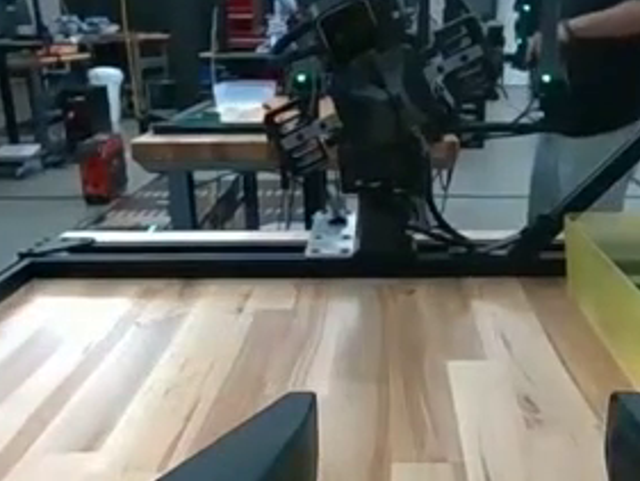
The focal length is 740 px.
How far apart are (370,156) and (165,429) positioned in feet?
1.14

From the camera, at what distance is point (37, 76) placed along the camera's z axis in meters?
5.21

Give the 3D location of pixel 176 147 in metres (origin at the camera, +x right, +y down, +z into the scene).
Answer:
(-0.329, -0.215, 1.799)

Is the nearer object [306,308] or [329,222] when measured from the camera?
[306,308]

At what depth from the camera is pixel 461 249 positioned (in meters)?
0.78

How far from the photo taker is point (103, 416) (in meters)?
0.50

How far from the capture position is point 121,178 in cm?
487.7

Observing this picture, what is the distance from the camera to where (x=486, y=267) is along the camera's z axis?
748 millimetres

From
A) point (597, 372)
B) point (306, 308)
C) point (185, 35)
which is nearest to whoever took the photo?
point (597, 372)

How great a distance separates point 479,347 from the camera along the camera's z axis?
582 mm

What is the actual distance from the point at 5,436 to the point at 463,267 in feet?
1.47

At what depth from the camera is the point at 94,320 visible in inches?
26.41

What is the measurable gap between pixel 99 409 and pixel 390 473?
0.21 meters

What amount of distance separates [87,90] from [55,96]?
280 millimetres

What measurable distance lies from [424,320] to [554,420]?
7.64 inches

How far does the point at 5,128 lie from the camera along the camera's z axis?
17.813 feet

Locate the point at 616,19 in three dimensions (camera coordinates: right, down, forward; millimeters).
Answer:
(736, -548, 1800)

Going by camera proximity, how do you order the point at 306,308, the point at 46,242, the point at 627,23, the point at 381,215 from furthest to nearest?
1. the point at 627,23
2. the point at 46,242
3. the point at 381,215
4. the point at 306,308

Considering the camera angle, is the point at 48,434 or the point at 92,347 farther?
the point at 92,347

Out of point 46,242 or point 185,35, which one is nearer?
point 46,242

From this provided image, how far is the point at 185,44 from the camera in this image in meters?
4.80

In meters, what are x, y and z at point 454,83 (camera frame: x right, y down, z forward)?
(0.110, -0.126, 0.599)

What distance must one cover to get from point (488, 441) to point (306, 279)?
0.34 m
